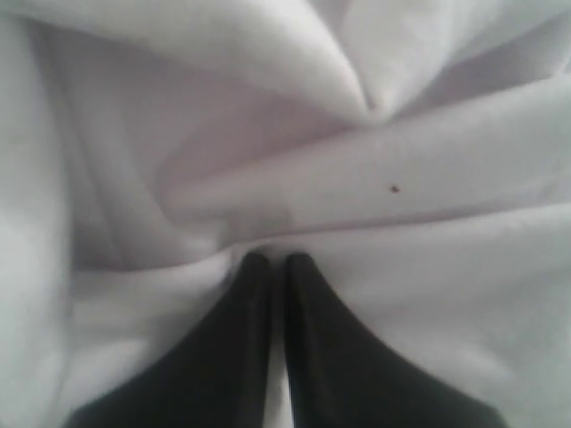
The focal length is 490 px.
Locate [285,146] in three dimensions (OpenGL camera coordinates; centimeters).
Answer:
(0.0, 1.8, -12.7)

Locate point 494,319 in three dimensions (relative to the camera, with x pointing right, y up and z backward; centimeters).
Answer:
(5.9, -3.0, -14.0)

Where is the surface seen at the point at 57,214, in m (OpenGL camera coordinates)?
(-0.056, 0.000, -0.120)

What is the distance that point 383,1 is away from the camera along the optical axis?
0.120 metres

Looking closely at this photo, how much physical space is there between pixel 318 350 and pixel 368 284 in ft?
0.181

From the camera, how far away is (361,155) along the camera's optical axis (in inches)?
4.97

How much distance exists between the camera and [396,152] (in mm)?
127

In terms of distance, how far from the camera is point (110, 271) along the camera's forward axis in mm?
127

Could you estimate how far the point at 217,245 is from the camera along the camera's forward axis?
0.128 meters

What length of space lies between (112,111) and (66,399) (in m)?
0.073

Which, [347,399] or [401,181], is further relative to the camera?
[401,181]

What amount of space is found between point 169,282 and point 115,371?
2.6 centimetres

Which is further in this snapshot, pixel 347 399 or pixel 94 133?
pixel 94 133

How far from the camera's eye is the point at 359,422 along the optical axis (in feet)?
0.201

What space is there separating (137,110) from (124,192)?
2.1cm

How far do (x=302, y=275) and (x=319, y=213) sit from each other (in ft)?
0.070

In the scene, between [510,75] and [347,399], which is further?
[510,75]

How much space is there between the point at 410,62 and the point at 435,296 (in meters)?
0.063

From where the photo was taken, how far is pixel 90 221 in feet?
0.404

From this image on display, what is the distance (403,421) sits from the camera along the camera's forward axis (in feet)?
0.201

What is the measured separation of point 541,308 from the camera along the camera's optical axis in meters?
0.139
